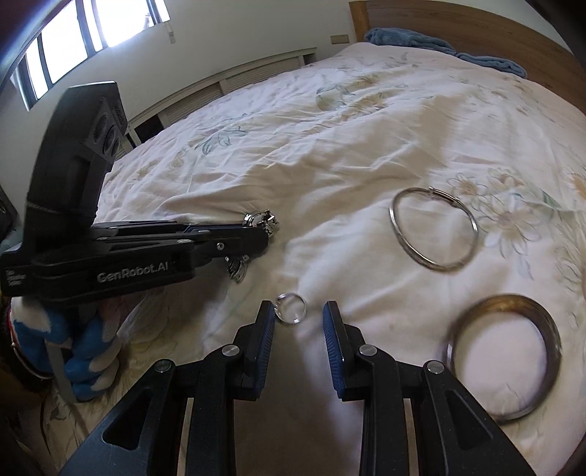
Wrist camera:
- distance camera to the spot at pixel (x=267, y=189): 7 inches
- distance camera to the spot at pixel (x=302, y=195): 7 inches
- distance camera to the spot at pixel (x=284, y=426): 3 inches
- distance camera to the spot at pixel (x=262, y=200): 7 inches
